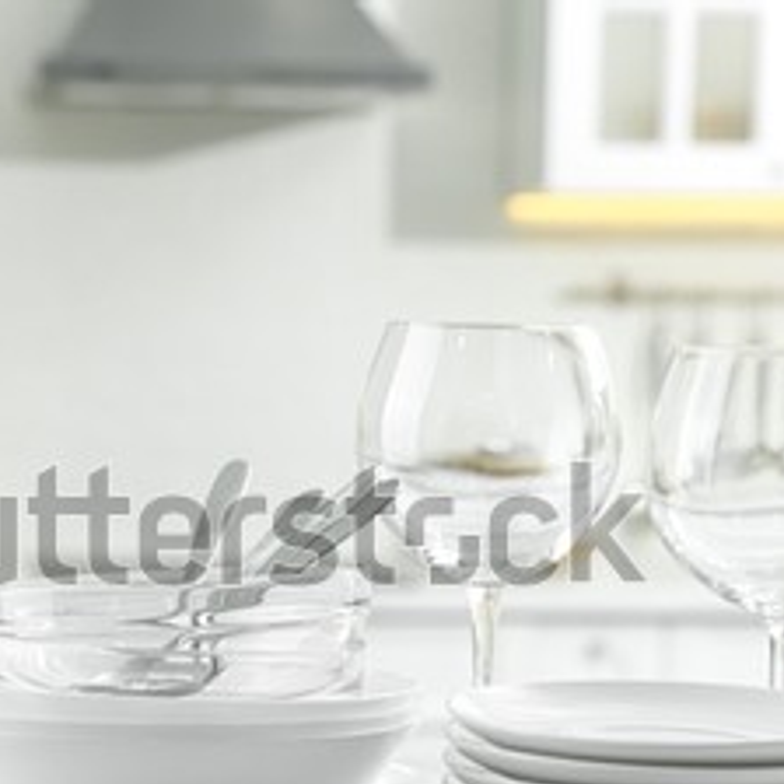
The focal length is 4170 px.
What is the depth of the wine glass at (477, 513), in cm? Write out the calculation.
Edges: (484, 323), (484, 685)
True span ≈ 14.7 cm
Apparent span = 685 - 323 = 362 px
Distance = focal length * true span / apparent span = 4170 * 14.7 / 362 = 169.3 cm
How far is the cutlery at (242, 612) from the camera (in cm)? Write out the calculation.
Edges: (95, 627), (363, 626)
True span ≈ 10.5 cm
Apparent span = sqrt((363 - 95)^2 + (627 - 626)^2) = 268 px
Distance = focal length * true span / apparent span = 4170 * 10.5 / 268 = 163.4 cm
